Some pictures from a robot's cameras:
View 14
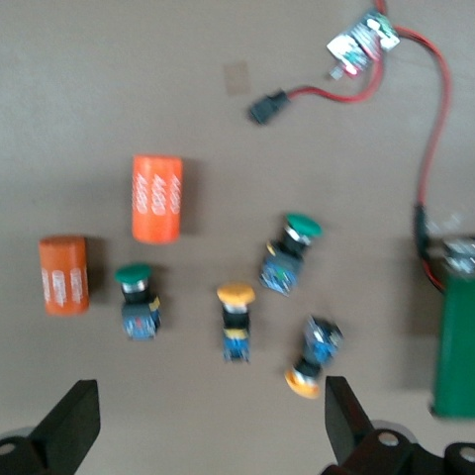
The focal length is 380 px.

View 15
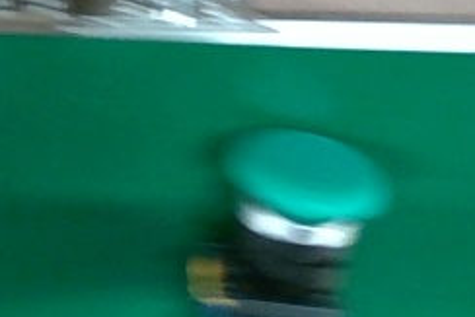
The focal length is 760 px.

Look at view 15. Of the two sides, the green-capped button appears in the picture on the right.
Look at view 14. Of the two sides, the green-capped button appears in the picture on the left.
